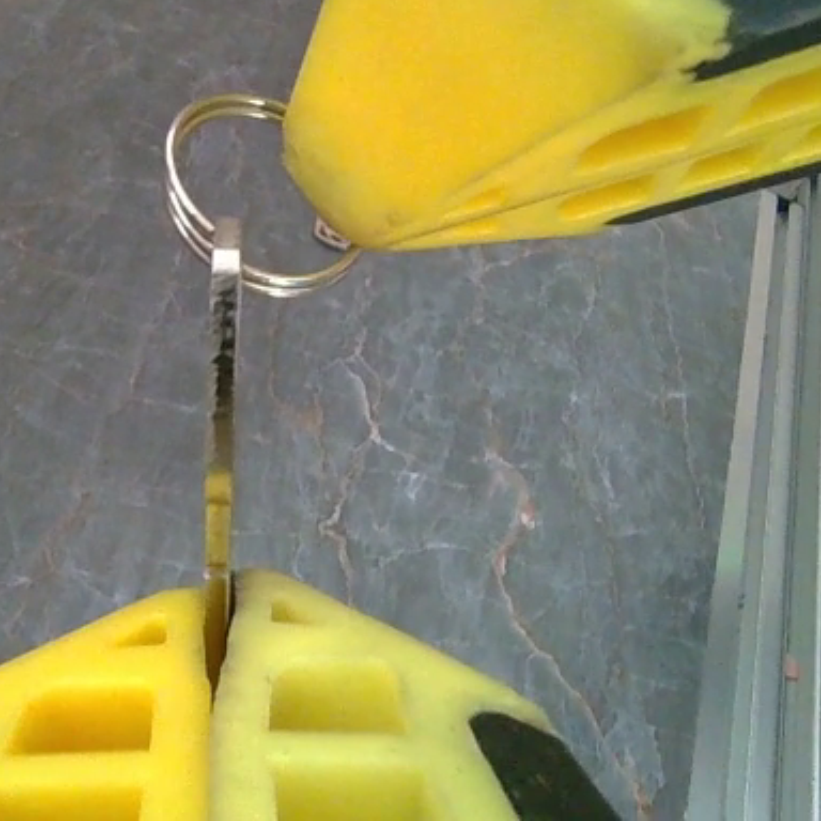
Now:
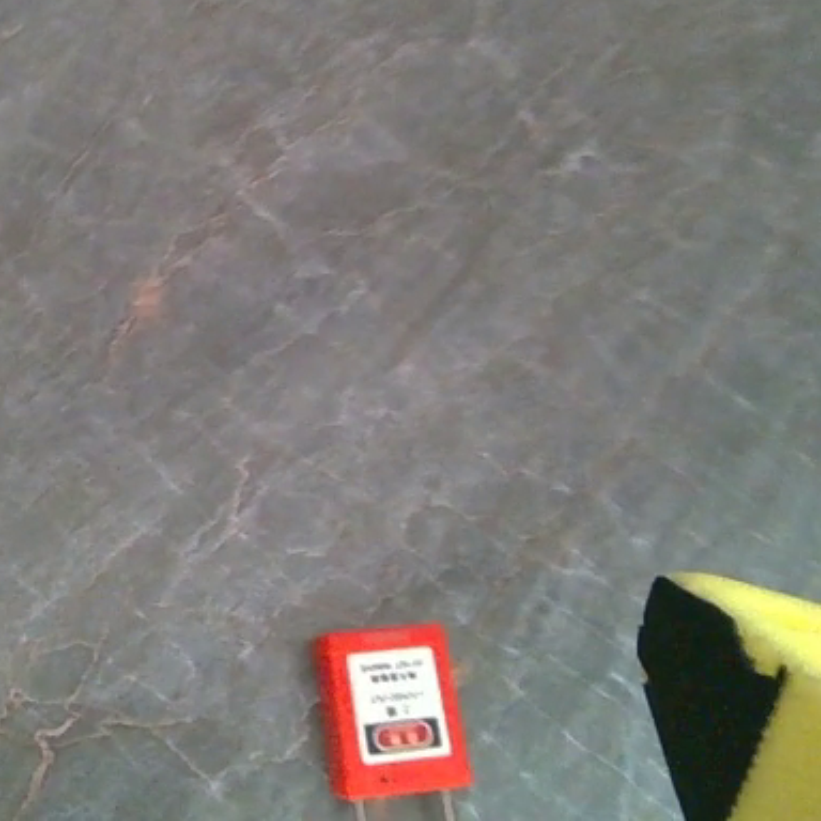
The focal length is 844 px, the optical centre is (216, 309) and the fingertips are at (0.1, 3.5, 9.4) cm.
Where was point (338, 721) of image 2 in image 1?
out of view
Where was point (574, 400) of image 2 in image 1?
[11, 481]
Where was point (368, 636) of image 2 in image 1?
out of view
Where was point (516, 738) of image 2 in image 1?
out of view
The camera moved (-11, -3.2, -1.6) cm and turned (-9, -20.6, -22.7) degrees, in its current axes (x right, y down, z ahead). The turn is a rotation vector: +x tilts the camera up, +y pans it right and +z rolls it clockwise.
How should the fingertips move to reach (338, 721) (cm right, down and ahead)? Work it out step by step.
In image 1: out of view, so can't triangulate
Estimated depth ~ 24.5 cm
Right of the camera ~ 3.6 cm
Down from the camera ~ 12.1 cm
Offset = (right, down, depth) - fingertips = (3.6, 12.1, 24.5) - (0.1, 3.5, 9.4) = (3.5, 8.6, 15.1) cm
Between the fingers? no
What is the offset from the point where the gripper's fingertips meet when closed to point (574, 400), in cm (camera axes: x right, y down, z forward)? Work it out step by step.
In image 1: (11, 481)
Lens distortion: small
Corrected for the turn = (11, 481) rotated by (9, 20.6, 22.7) degrees = (290, 316)
Parallax in x = 290 - 574 = -284 px
Pixels from centre = 290 - 216 = 74 px
Depth = (focal length * move right - pixels from centre * move ahead) / parallax = (844 * (-11) - 74 * (-1.6)) / (-284) = (-9284 - (-118.4)) / (-284) = -9165.6 / (-284) = 32.3 cm
Right of the camera = (x - centre x) * depth / focal length = (574 - 216) * 32.3 / 844 = 13.7 cm
Down from the camera = (y - centre y) * depth / focal length = (400 - 309) * 32.3 / 844 = 3.5 cm
Offset = (right, down, depth) - fingertips = (13.7, 3.5, 32.3) - (0.1, 3.5, 9.4) = (13.6, 0.0, 22.9) cm
Between the fingers? no
